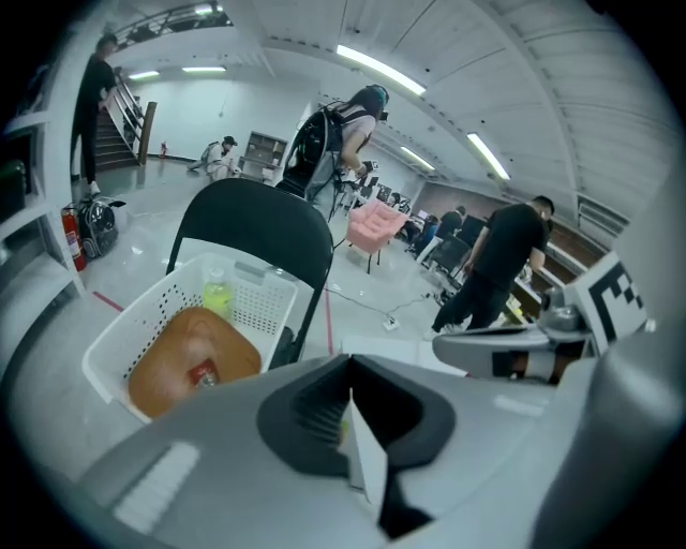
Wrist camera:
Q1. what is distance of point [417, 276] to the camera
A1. 2.86 metres

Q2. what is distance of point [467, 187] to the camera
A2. 3.95 metres

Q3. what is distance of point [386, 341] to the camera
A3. 0.60 metres

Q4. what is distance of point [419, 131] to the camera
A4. 2.96 metres

